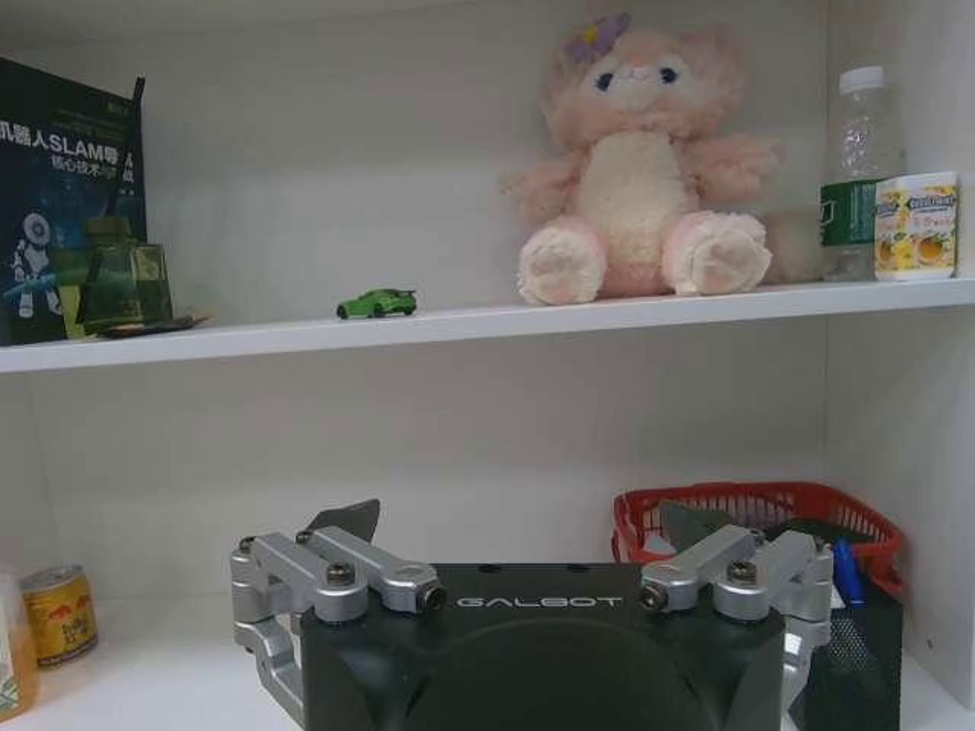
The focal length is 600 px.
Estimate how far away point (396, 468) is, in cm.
72.8
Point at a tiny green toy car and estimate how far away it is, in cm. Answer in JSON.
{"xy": [381, 303], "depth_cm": 51.3}
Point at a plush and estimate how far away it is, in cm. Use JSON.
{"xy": [637, 99], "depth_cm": 53.6}
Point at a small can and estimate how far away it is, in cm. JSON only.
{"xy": [55, 593], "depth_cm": 62.5}
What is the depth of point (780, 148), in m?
0.517
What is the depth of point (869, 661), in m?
0.450
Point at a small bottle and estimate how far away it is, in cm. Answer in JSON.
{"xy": [864, 151], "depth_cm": 50.8}
